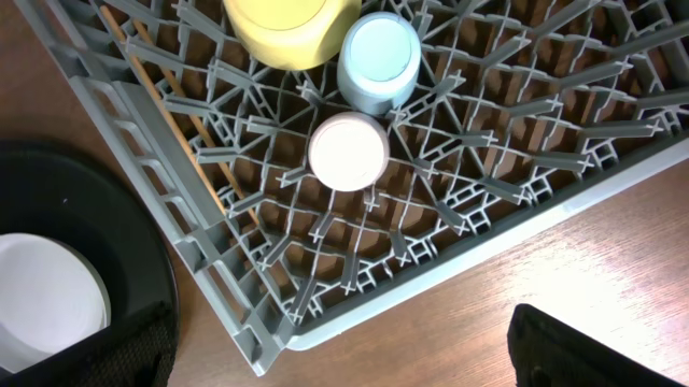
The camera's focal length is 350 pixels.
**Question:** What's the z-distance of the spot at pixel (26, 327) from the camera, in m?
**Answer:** Around 0.427 metres.

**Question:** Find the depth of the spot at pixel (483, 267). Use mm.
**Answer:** Around 380 millimetres.

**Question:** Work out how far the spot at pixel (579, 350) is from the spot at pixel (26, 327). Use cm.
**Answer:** Around 58.0 centimetres.

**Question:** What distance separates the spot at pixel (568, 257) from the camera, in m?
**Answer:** Around 0.371 metres.

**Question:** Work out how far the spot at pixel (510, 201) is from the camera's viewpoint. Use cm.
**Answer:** Around 33.9 centimetres.

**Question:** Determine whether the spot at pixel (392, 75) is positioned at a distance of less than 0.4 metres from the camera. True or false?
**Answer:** True.

